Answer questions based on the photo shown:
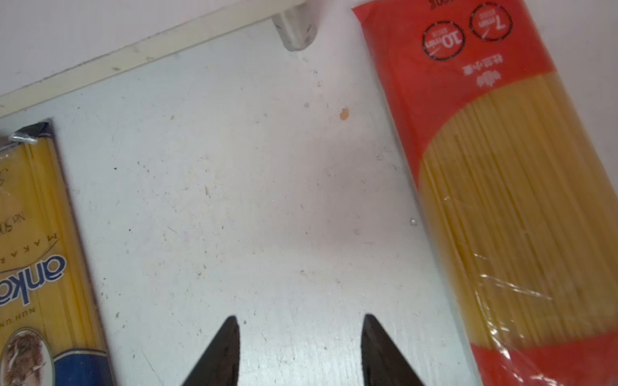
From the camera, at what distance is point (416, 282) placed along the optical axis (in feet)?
0.554

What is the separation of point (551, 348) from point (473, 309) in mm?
31

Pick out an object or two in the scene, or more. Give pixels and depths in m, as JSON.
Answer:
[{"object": "red bag", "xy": [512, 186], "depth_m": 0.137}]

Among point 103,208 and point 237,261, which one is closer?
point 237,261

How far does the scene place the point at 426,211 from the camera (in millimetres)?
155

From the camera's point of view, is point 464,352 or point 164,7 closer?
point 164,7

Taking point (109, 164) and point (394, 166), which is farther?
point (109, 164)

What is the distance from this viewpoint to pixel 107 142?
21.2 centimetres

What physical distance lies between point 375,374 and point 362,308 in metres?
0.095

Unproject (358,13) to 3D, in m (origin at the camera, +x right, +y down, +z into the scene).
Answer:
(0.030, -0.103, 0.163)

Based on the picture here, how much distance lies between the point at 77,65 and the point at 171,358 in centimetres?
18.6

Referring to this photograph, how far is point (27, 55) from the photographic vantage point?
0.488 feet

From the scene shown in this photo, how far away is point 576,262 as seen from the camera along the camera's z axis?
13.0cm

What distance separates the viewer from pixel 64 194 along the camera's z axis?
0.212 meters

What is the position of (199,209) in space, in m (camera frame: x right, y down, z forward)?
(-0.080, 0.011, 0.196)

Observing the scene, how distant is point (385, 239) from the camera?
6.80 inches

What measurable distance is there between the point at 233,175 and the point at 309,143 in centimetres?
5.8

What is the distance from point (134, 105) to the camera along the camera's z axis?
0.210 metres
